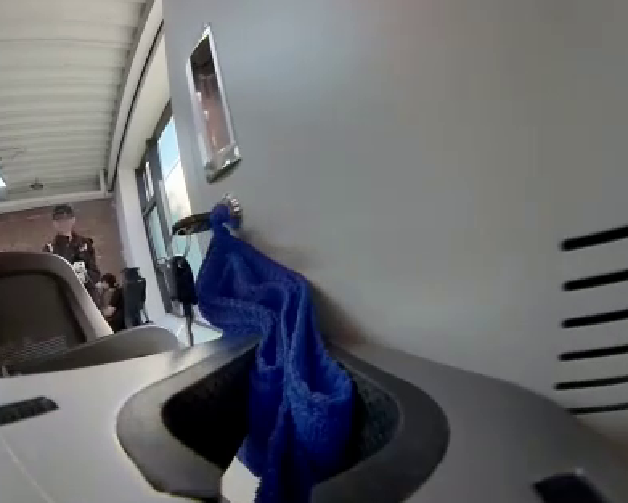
[request] I need to know if the key at <185, 273> is closer than 31 cm to the camera. Return a boolean.
[reply] True
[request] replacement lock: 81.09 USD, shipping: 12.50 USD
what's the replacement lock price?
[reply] The replacement lock is 81.09 USD.
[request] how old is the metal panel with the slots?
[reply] Can't tell its age from a photo.
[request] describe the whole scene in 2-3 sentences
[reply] A close, tilted view of a grey metal panel with a recessed handle, vent slots and a lock, where a blue cloth hangs by the keys. The cloth drapes down over the gripper's dark opening at the bottom. In the background on the left there are chairs, windows, a brick wall and a couple of people.
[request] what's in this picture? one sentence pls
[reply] A blue cloth hangs from a key in the lock of a grey metal panel, with the dark and light frame of the gripper in the foreground.
